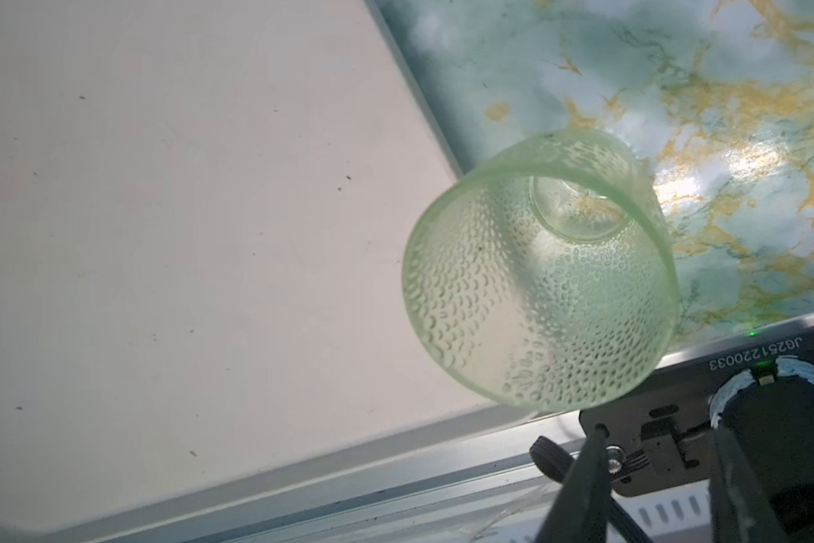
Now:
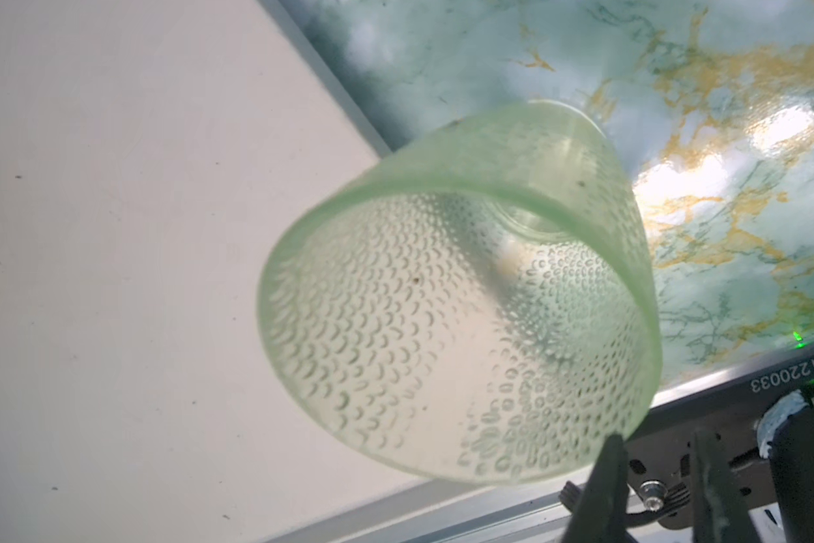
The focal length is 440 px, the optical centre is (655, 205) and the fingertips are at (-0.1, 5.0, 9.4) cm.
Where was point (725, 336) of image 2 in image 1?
[692, 319]
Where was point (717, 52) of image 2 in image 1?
[712, 79]
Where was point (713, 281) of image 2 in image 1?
[688, 268]
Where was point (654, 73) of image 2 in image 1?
[662, 89]
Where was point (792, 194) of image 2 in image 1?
[760, 202]
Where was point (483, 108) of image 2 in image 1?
[520, 98]
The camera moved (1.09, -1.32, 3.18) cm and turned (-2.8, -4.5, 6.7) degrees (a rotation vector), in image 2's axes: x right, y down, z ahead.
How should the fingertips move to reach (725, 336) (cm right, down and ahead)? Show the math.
In image 1: (692, 319)
Lens distortion: small
Without the rotation = (692, 319) rotated by (2.8, 4.5, -6.7) degrees = (738, 290)
Parallax in y = 290 - 336 = -46 px
Pixels from centre = 290 - 205 = 85 px
Depth = (focal length · move down - pixels from centre · move ahead) / parallax = (440 · (-1.32) - 85 · 3.18) / (-46) = (-580.8 - 270.3) / (-46) = -851.1 / (-46) = 18.5 cm
Right of the camera ≈ 2.9 cm
Down from the camera ≈ 5.2 cm
From the fingertips = (right, down, depth) - fingertips = (2.9, 5.2, 18.5) - (-0.1, 5.0, 9.4) = (3.0, 0.2, 9.1) cm
Would the fingertips close on that exact spot? no
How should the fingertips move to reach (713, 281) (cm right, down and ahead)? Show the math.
In image 1: (688, 268)
Lens distortion: small
Without the rotation = (688, 268) rotated by (2.8, 4.5, -6.7) degrees = (729, 240)
Parallax in y = 240 - 281 = -41 px
Pixels from centre = 240 - 205 = 35 px
Depth = (focal length · move down - pixels from centre · move ahead) / parallax = (440 · (-1.32) - 35 · 3.18) / (-41) = (-580.8 - 111.3) / (-41) = -692.1 / (-41) = 16.9 cm
Right of the camera = (x - centre x) · depth / focal length = (713 - 655) · 16.9 / 440 = 2.2 cm
Down from the camera = (y - centre y) · depth / focal length = (281 - 205) · 16.9 / 440 = 2.9 cm
From the fingertips = (right, down, depth) - fingertips = (2.2, 2.9, 16.9) - (-0.1, 5.0, 9.4) = (2.3, -2.1, 7.5) cm
Would the fingertips close on that exact spot? no
